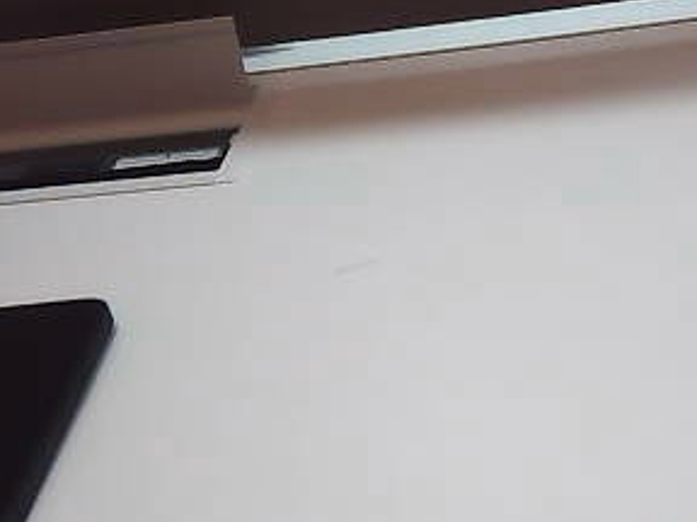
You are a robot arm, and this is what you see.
- Is the separation between the surface at [451, 49] and the camera under 20 in?
- Nope.
- How far off is the surface at [90, 499] from whoever took this picture? Answer in a sentence.
- The range from the camera to the surface at [90, 499] is 16.8 in.
- The surface at [223, 90] is how far from the camera? Answer in a sentence.
- The surface at [223, 90] lies at roughly 28.8 in from the camera.
- please estimate depth for the surface at [492, 109]
Answer in a sentence.
- The camera's distance to the surface at [492, 109] comes out to 26.2 in.
